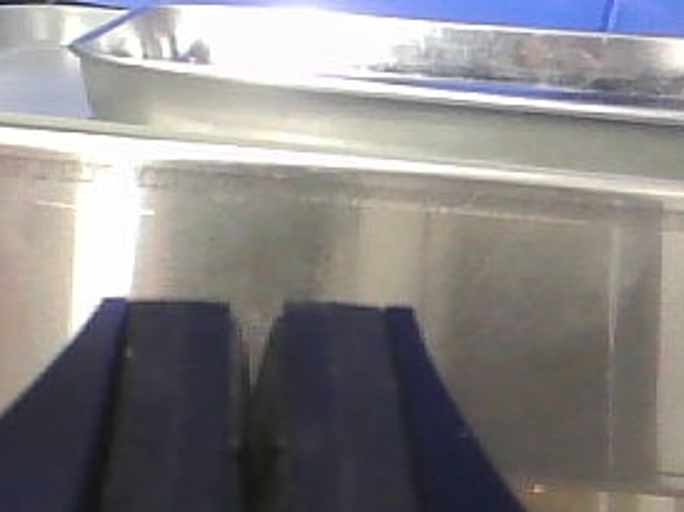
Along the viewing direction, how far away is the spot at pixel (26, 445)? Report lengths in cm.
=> It's about 9 centimeters away.
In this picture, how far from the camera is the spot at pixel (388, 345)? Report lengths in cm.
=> The spot at pixel (388, 345) sits about 11 centimeters away.
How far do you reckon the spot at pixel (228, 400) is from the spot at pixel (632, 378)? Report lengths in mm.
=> They're about 166 millimeters apart.
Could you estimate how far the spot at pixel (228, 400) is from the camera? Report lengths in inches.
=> Estimated at 4 inches.
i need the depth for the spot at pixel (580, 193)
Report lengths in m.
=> 0.24 meters, roughly.
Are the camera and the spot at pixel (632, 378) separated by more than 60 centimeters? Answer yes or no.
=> No.
